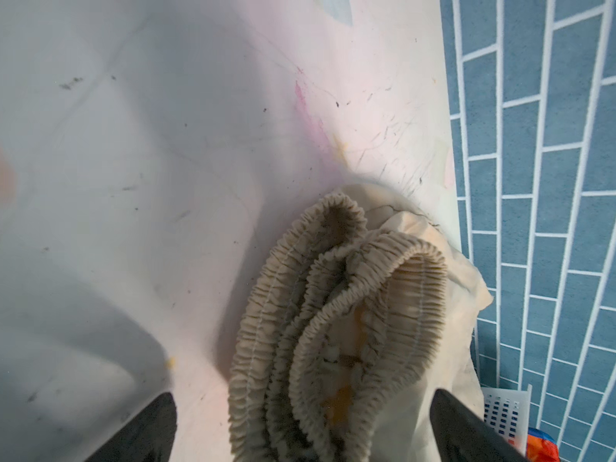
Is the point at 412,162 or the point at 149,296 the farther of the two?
the point at 412,162

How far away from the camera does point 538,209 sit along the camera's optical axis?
14.63 inches

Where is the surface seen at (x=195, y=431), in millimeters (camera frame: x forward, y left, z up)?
(107, 50, -83)

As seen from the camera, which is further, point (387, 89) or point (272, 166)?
point (387, 89)

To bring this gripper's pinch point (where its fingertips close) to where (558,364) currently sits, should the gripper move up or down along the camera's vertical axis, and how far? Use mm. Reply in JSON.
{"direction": "down", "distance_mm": 188}

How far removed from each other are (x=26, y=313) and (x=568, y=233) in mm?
535

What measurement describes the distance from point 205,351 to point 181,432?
32 millimetres

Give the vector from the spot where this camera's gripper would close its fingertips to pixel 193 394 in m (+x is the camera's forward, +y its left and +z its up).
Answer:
(0.016, 0.046, -0.009)

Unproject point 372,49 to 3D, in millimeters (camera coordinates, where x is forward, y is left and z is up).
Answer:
(204, -48, 126)

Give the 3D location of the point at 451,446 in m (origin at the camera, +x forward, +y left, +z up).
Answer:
(0.076, -0.044, -0.061)

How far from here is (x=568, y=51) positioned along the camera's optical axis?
278 mm

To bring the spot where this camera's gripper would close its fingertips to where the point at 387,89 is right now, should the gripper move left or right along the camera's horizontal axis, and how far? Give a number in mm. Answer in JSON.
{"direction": "right", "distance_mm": 69}

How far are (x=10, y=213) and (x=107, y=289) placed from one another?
3.1 centimetres

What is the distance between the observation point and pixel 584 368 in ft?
1.567

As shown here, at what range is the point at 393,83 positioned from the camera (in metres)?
0.234

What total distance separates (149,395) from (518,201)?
471 millimetres

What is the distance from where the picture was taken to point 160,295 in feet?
0.314

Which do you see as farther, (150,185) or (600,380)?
(600,380)

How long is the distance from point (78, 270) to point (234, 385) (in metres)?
0.071

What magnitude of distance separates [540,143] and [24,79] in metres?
0.446

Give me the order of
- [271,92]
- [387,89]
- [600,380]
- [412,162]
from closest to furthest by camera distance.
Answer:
[271,92] < [387,89] < [412,162] < [600,380]

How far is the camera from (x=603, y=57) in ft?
0.883

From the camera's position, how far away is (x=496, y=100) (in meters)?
0.328

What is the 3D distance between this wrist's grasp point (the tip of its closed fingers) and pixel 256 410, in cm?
3.0

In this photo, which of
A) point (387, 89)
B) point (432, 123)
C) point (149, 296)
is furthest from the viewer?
point (432, 123)

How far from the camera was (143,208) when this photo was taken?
9.1 centimetres

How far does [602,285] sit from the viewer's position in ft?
1.257
